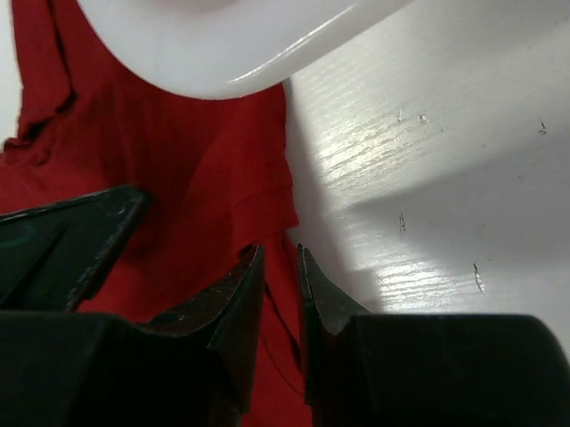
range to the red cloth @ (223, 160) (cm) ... 19.0
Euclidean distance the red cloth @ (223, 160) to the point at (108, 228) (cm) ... 6.7
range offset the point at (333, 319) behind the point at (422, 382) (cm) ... 4.4
